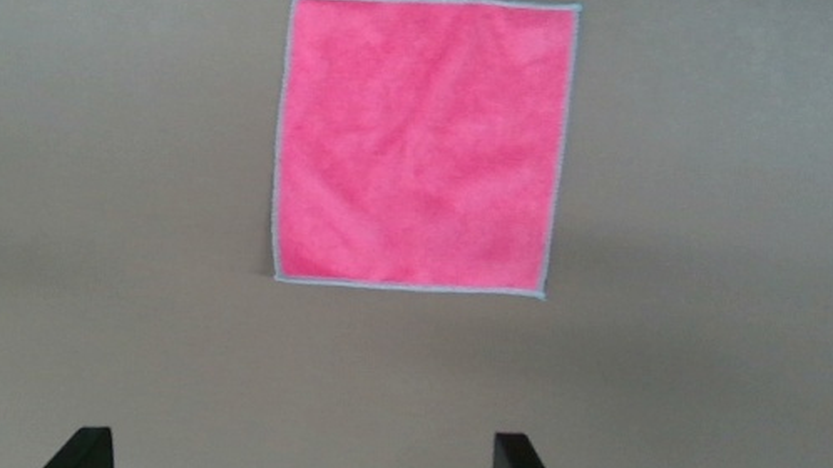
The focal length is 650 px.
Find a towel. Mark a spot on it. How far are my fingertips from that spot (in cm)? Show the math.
Where the fingertips would meet: pixel (309, 443), depth: about 16.4 cm
Towel: pixel (424, 114), depth: about 52.3 cm
Forward = object depth - fingertip depth = 52.3 - 16.4 = 35.9 cm
Right of the fingertips: about 6.9 cm
Down from the fingertips: about -13.5 cm
Distance = sqrt(forward^2 + right^2 + down^2) = sqrt(35.9^2 + 6.9^2 + (-13.5)^2) = 39.0 cm
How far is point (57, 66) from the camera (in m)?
0.52
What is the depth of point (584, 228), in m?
0.54
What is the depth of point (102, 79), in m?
0.52
